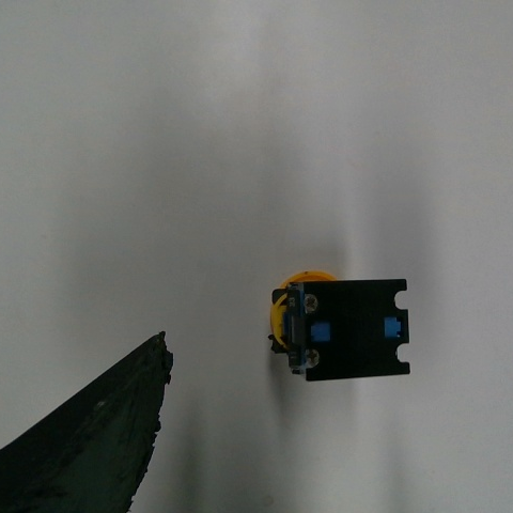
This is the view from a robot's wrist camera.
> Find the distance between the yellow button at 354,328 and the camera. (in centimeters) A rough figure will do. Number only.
12
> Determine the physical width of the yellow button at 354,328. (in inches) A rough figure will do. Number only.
1
